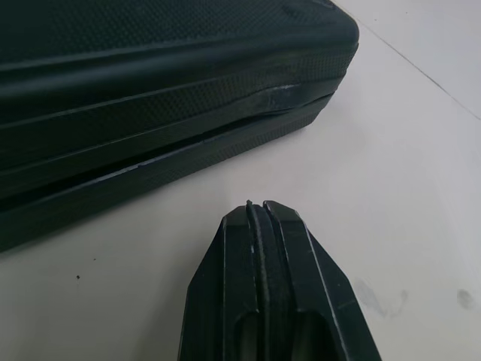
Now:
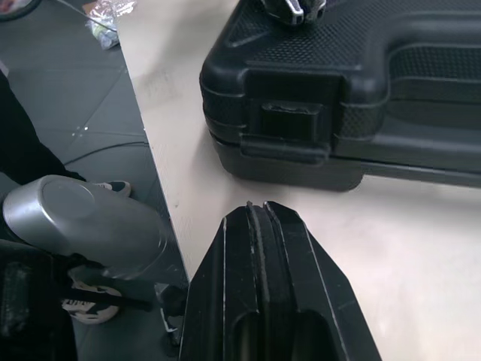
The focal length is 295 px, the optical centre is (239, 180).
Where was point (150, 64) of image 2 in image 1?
out of view
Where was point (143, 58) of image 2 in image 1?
out of view
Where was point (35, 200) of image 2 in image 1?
out of view
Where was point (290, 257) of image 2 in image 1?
on the gripper
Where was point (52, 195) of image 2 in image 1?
out of view
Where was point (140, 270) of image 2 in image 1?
out of view
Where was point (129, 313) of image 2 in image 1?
out of view
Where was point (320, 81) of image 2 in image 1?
moved
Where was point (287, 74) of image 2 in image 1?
moved
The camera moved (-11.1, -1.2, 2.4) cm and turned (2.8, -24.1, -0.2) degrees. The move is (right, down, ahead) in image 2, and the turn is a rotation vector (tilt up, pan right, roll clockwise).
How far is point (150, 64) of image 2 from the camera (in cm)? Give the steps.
Same point in image 1: out of view, so can't triangulate
Estimated depth ≈ 23.3 cm
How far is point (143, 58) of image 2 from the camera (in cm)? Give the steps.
Same point in image 1: out of view, so can't triangulate
Estimated depth ≈ 23.9 cm
